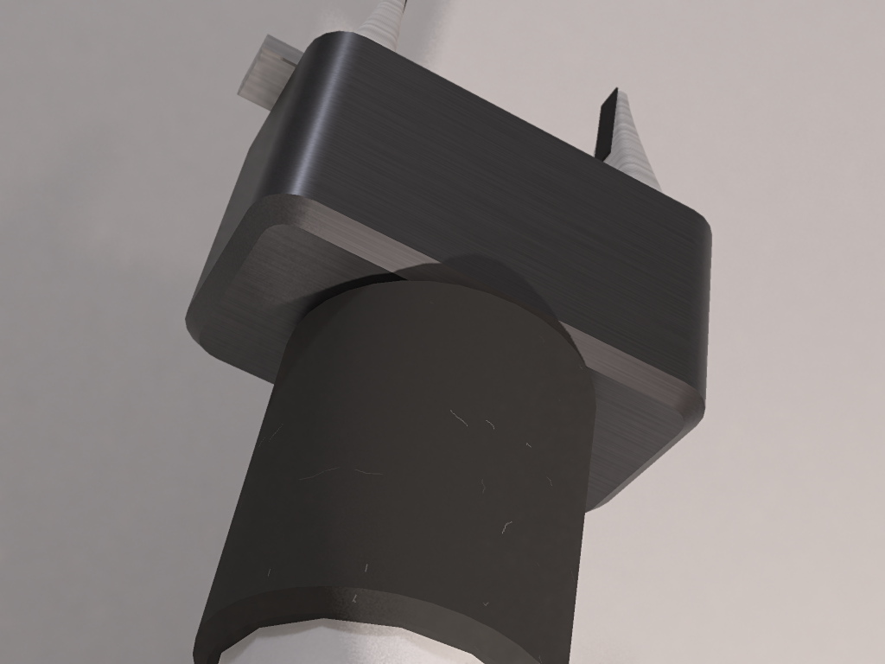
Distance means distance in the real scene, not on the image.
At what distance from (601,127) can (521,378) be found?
13.6 cm

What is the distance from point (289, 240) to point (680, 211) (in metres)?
0.098

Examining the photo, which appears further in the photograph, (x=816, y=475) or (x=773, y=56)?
(x=773, y=56)

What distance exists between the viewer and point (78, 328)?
1.642 feet

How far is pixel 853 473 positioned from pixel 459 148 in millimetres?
217

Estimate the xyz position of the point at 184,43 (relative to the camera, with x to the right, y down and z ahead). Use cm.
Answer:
(-10.8, -12.1, 60.3)

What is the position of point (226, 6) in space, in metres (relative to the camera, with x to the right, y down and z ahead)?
(-0.093, -0.140, 0.619)

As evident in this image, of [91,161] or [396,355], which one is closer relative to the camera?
[396,355]

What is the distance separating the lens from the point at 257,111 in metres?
0.574

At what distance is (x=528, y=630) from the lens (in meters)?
0.235

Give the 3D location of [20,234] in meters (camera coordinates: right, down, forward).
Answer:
(-0.156, -0.036, 0.531)

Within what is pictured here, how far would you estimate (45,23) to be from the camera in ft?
2.010

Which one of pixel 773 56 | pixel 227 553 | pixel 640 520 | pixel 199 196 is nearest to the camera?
pixel 227 553

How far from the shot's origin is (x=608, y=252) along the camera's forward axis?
1.002 ft

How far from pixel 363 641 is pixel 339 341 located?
64 millimetres

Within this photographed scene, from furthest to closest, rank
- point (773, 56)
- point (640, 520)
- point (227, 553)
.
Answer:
point (773, 56)
point (640, 520)
point (227, 553)

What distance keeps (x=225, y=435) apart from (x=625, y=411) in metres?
0.205

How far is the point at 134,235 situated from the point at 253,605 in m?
0.318

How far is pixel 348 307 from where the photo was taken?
0.275 metres

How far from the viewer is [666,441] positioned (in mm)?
301

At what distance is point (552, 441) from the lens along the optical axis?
262 mm

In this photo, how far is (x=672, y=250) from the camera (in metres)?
0.316
